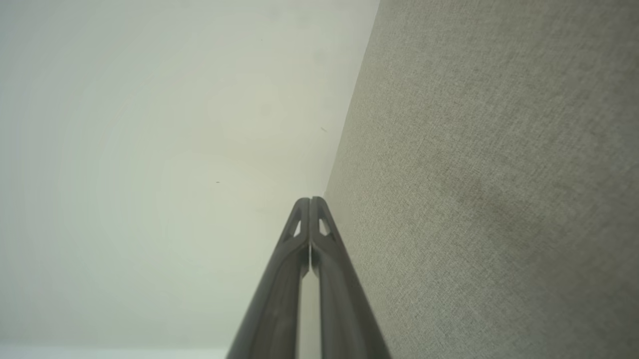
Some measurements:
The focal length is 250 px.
How far does the point at [419, 276] lie from the point of view of this shot? I need it in cm. Format: JSON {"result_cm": 18.7}
between the point at [572, 83] and the point at [396, 205] which is further from camera
Format: JSON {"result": "point at [396, 205]"}
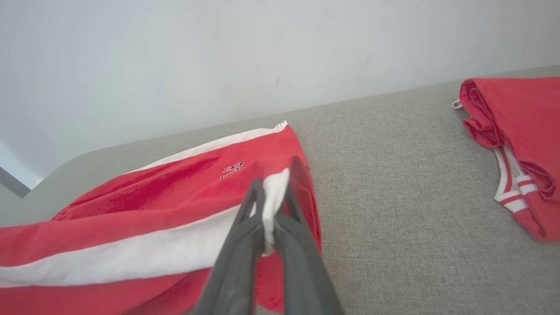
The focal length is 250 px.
How far does the point at [76, 100] lie from the point of view of this shot? I need it in cm. Format: JSON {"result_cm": 67.9}
between the point at [504, 245] and the point at [112, 80] which is further from camera
Format: JSON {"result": "point at [112, 80]"}
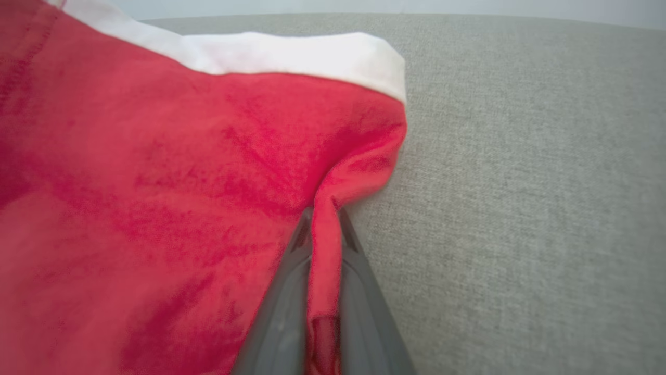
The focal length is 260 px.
How far does the point at [269, 21] lie from the point of view of this shot? I need it in cm. Format: JSON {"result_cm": 21.1}
between the point at [397, 25] and the point at [615, 60] which is further from camera
Format: JSON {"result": "point at [397, 25]"}
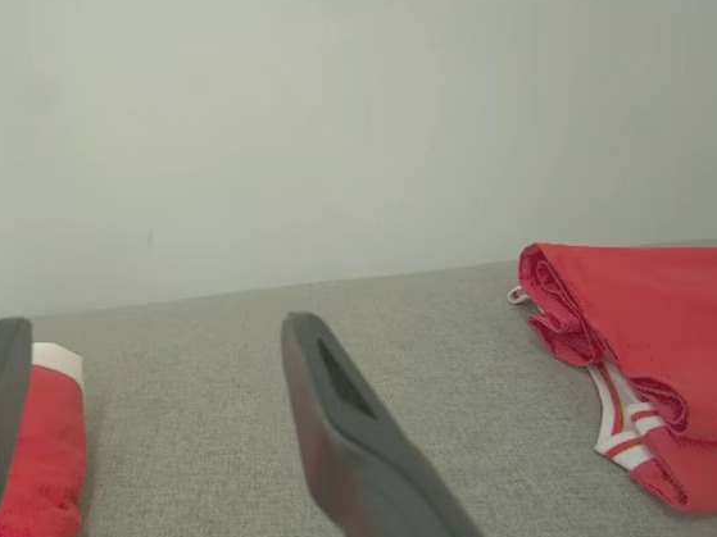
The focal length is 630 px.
How far does the point at [254, 363] lie from the point of view of this shot? I need it in cm. Format: JSON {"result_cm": 36.0}
